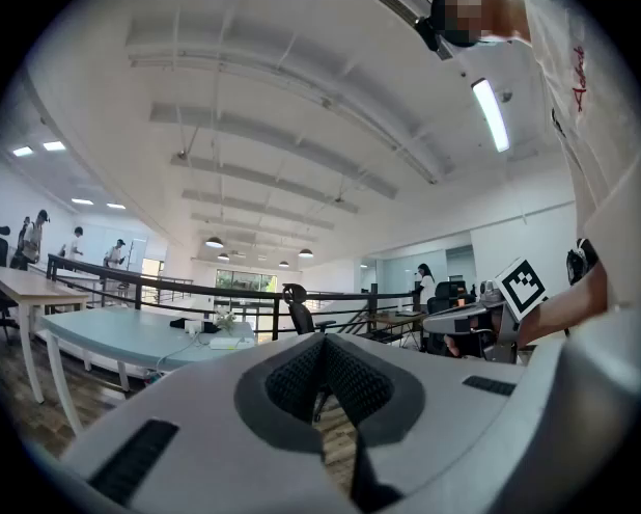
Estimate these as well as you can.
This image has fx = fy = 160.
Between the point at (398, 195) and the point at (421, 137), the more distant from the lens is the point at (398, 195).
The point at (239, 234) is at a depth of 21.8 feet.
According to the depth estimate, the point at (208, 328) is 2.8 feet from the camera.
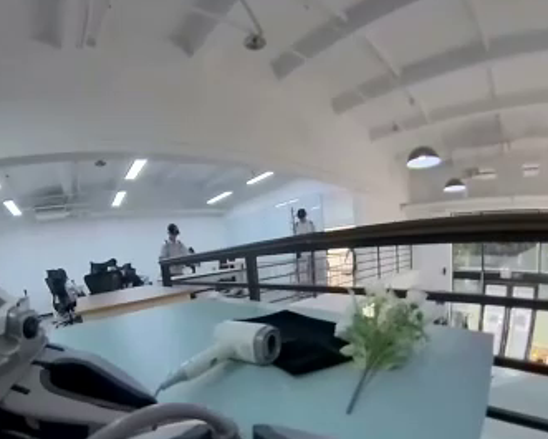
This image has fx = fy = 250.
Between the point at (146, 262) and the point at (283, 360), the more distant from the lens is the point at (146, 262).
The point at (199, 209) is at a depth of 19.5 feet.
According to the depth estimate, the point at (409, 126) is 16.9 feet from the camera.
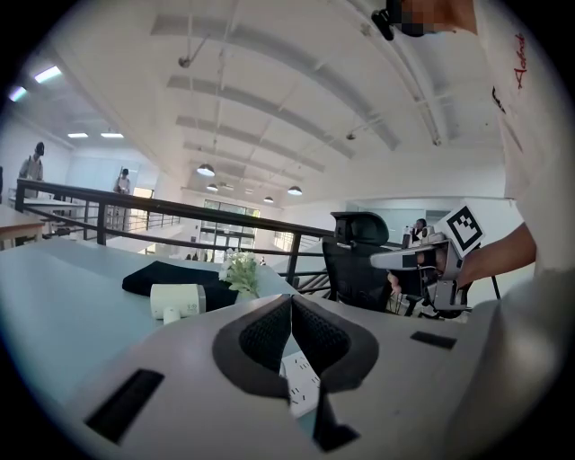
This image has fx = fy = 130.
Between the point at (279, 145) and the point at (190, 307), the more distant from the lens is the point at (279, 145).
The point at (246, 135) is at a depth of 12.7 feet.
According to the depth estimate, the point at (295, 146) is 14.3 feet from the camera.
